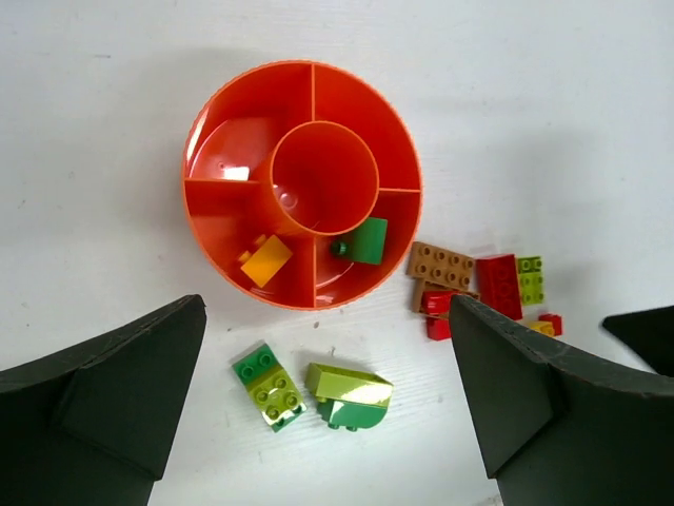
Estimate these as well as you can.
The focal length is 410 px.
### Tell me which of the spot at (195, 409) and the spot at (567, 391) is more distant from the lens.
The spot at (195, 409)

### Is the spot at (241, 190) set back farther from the camera than the spot at (277, 43)?
No

### Give me the direct distance from the spot at (332, 142) to the spot at (277, 43). No need to be exact.
145 mm

### Distance of the spot at (452, 267) from the lens? No need to be exact.
380 mm

### Work out how far the spot at (332, 142) is from the camera's viewpoint. No need to be exact.
245 mm

### The spot at (251, 34) — depth? No need to be exact.
325 mm

### how far the spot at (241, 190) from the spot at (195, 409)
No need to be exact.
173 mm

